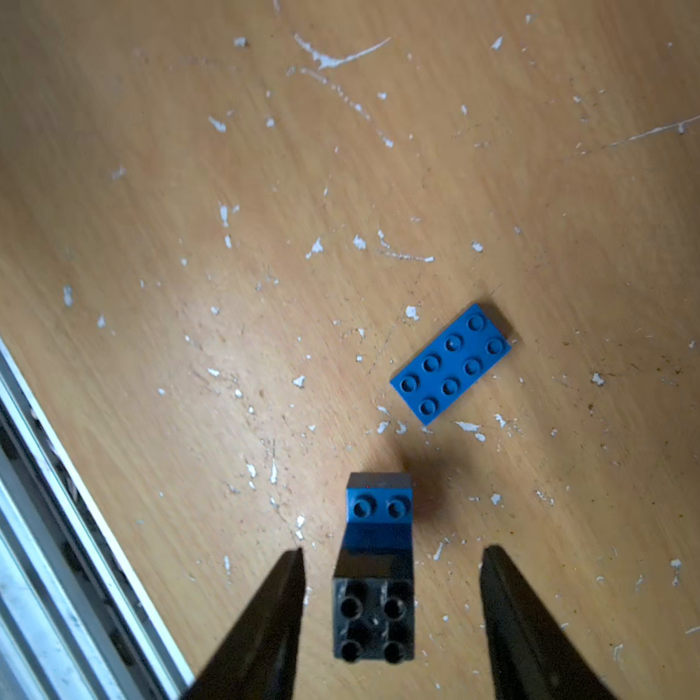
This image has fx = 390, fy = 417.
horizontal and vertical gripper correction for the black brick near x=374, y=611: left by 4 mm and down by 57 mm
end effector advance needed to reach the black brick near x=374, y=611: 26 mm
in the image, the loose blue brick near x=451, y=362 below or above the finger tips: above
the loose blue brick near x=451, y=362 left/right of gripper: right
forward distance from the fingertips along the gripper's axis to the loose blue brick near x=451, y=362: 127 mm
